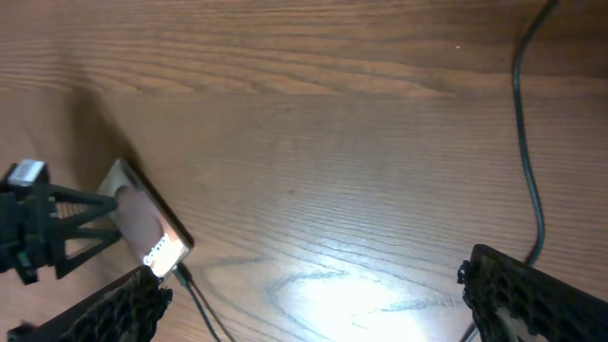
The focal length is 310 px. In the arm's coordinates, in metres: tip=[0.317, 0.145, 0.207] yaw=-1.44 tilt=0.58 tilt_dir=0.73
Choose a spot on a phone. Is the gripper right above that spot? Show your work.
Phone: pixel (153, 232)
Where the gripper would land: (380, 215)
Offset right in the image ≈ -0.277 m
Offset up in the image ≈ -0.032 m
Image right, in the arm's axes = (cos(yaw), sin(yaw)) = (cos(-1.44), sin(-1.44)) = (0.130, -0.991)
Image up, in the arm's axes = (-sin(yaw), cos(yaw)) = (0.991, 0.130)
Move = offset right · image right + offset up · image up = -0.277 · (0.130, -0.991) + (-0.032) · (0.991, 0.130) = (-0.068, 0.270) m
New position = tip + move = (0.317, 0.145) + (-0.068, 0.270) = (0.249, 0.415) m
Length of the move = √((-0.068)² + 0.270²) = 0.278 m
Lined up (within 0.02 m)? 0.278 ≥ 0.02, so no
